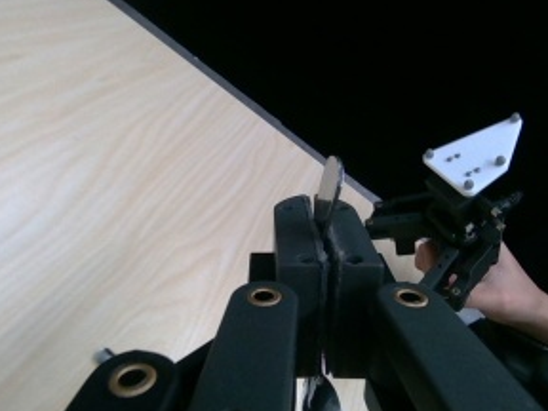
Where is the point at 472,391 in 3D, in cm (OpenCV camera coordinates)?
(2.4, 2.3, 5.1)

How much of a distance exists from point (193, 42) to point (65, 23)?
66.7 centimetres

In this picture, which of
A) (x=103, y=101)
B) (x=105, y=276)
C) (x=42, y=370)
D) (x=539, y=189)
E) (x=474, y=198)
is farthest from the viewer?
(x=539, y=189)

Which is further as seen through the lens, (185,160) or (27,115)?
(185,160)

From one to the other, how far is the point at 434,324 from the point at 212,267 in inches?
11.11

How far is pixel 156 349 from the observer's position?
0.270 m

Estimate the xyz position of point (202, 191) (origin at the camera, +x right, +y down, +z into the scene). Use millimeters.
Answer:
(-66, -13, 381)

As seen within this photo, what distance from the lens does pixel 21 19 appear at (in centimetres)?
39.7

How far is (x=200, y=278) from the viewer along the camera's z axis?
0.322m

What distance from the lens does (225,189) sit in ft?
1.307

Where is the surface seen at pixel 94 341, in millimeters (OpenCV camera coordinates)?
(-110, 83, 253)

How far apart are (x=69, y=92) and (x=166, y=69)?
12.9 cm

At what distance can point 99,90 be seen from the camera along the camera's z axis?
0.393 meters

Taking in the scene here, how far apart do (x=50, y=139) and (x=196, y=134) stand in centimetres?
14.1

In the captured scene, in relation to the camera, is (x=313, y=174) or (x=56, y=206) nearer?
(x=56, y=206)

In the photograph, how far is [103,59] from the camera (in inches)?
16.66

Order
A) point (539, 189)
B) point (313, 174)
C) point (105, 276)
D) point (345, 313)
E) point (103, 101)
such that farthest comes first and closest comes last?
point (539, 189), point (313, 174), point (103, 101), point (105, 276), point (345, 313)

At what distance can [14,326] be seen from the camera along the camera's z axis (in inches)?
9.27

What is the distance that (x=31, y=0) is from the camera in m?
0.423

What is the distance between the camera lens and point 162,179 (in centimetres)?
36.4

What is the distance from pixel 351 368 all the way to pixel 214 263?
0.860 feet

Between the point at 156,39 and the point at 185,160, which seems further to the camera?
the point at 156,39
